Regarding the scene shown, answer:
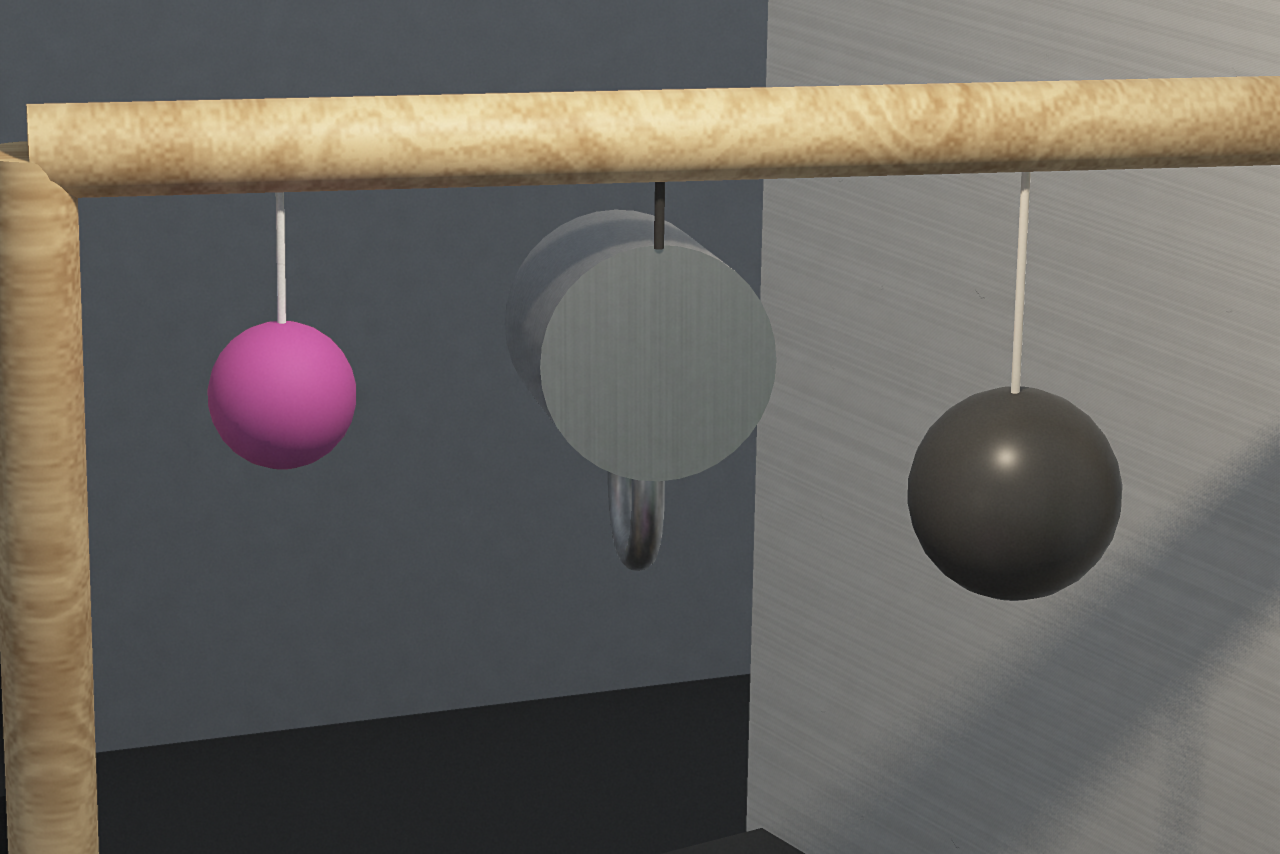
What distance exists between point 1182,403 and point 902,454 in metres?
0.178

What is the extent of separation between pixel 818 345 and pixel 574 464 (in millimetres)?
2433

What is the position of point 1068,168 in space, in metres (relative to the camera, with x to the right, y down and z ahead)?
(0.126, -0.076, 1.048)

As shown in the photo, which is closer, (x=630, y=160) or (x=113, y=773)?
(x=630, y=160)

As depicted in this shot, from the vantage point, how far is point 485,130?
3.300 feet

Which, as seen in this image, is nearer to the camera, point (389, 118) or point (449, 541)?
point (389, 118)

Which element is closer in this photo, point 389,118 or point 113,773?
point 389,118

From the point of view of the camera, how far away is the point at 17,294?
0.995 m

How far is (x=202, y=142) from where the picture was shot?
39.05 inches

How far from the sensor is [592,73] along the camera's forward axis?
3.811 m

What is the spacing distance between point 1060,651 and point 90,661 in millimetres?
487

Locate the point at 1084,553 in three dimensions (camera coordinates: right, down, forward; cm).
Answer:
(13.3, 3.8, 106.2)

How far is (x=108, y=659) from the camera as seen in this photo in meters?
3.808

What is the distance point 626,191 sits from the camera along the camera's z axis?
3863mm

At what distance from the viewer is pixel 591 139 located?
1011 millimetres

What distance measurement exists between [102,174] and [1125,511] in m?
0.505

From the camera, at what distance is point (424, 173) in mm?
1007

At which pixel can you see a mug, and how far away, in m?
(639,359), 1.043 m
